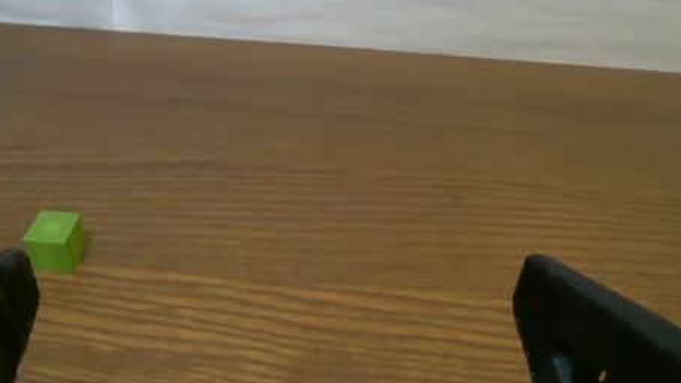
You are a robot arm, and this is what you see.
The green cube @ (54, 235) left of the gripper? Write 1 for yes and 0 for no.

1

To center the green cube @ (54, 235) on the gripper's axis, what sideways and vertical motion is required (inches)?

Left by 5.5 in, down by 5.1 in.

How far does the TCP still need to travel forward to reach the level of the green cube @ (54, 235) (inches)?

About 6.3 in.

